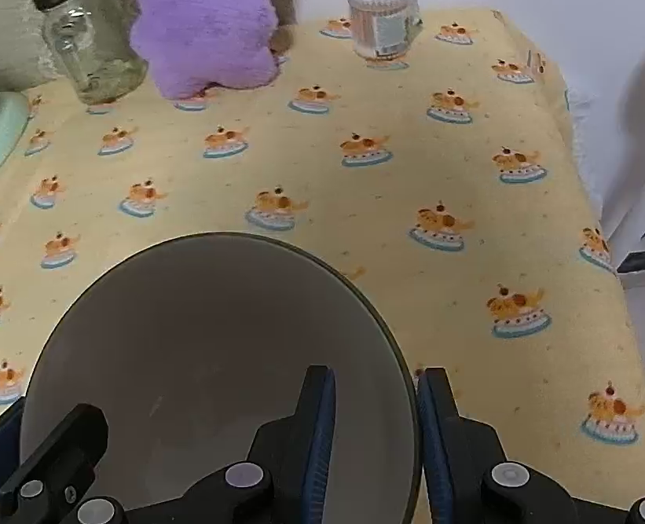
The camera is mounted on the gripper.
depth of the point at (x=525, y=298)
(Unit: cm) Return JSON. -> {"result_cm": 27.9}
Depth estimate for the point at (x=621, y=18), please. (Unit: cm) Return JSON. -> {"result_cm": 44.4}
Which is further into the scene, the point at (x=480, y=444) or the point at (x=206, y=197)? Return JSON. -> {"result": "point at (x=206, y=197)"}
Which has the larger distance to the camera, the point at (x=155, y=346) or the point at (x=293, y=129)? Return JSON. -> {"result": "point at (x=293, y=129)"}
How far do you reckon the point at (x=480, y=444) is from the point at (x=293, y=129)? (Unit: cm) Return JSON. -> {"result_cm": 33.3}
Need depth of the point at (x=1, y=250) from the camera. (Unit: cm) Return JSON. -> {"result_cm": 37.3}
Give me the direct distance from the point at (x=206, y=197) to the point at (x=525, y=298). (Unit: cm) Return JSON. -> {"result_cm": 23.8}
